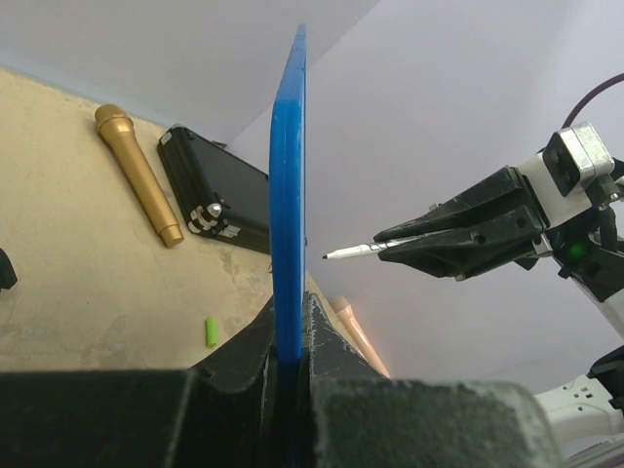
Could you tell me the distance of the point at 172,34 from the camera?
0.620 metres

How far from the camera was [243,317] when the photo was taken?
56.3cm

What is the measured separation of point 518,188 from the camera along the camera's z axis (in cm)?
30.9

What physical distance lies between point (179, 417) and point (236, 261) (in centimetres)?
62.3

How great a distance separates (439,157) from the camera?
837 millimetres

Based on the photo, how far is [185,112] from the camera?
80.5 centimetres

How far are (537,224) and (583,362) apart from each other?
626 millimetres

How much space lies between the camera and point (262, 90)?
2.954 feet

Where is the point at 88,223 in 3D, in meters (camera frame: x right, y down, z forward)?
(-0.262, -0.015, 0.429)

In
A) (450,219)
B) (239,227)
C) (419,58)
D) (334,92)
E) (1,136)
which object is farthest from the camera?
(334,92)

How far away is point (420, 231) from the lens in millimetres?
331

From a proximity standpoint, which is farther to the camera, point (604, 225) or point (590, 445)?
point (590, 445)

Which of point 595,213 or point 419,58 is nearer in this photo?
point 595,213

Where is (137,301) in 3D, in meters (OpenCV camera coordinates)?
(-0.200, 0.071, 0.419)

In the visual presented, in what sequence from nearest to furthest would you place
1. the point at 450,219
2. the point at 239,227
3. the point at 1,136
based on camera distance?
the point at 450,219
the point at 1,136
the point at 239,227

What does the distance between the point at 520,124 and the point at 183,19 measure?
67.0 centimetres

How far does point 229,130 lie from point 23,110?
530 mm

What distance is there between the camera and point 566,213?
295 millimetres

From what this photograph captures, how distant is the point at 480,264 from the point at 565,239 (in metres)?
0.117

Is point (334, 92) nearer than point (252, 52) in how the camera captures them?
No

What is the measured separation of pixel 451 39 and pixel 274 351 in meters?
0.923

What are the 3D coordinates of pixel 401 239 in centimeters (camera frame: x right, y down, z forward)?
(7.2, 0.2, 33.0)

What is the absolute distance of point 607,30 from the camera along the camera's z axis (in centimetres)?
73.1
